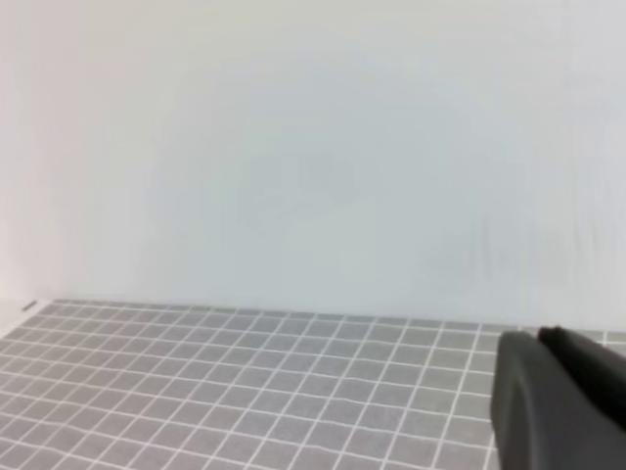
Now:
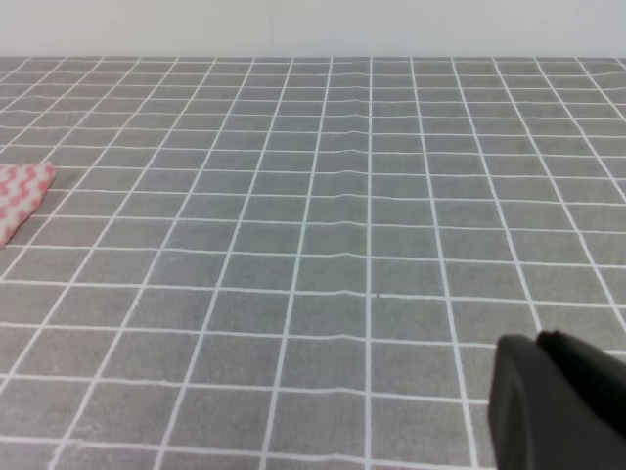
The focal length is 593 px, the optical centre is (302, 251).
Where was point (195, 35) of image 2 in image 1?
[501, 313]
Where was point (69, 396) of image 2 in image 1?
out of view
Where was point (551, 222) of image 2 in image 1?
out of view
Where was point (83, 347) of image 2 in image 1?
out of view
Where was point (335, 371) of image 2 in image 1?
out of view
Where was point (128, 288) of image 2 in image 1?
out of view
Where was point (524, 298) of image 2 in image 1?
out of view
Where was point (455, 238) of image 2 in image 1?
out of view
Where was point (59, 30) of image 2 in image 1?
[373, 302]
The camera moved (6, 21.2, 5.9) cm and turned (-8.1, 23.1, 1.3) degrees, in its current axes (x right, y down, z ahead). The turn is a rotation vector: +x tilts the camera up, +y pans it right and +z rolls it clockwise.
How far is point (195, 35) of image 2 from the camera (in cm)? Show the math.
In image 1: (501, 313)
Lens distortion: small
Without the rotation = (501, 313) rotated by (8.1, -23.1, -1.3) degrees = (254, 225)
Parallax in y = 225 - 35 = 190 px
Pixels from centre = 225 - 251 = -26 px
Depth = (focal length * move down - pixels from centre * move ahead) / parallax = (593 * 21.2 - (-26) * 5.9) / 190 = (12571.6 - (-153.4)) / 190 = 12725 / 190 = 67.0 cm
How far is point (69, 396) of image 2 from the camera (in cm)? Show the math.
In image 1: out of view, so can't triangulate
Estimated depth: about 28.9 cm
